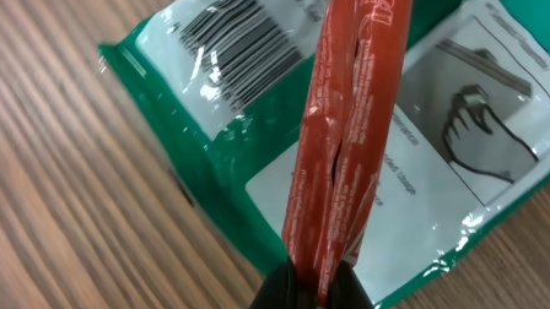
Prompt: Along the viewing direction, how far away is the surface at 27,183? (Unit: metres)
Response: Approx. 0.18 m

Prompt: Which is the far one, the surface at 104,153 or the surface at 305,220?
Response: The surface at 104,153

Prompt: Give the depth of the surface at 501,36 relative to the camera. (Unit: metres)
Response: Approx. 0.12 m

Prompt: Note to self: check how much farther the surface at 49,16 is from the camera than the surface at 491,57. (Unit: metres)
Response: Approx. 0.06 m

Prompt: How far from the camera would you say the surface at 140,103 is? (Unit: metres)
Response: Approx. 0.15 m

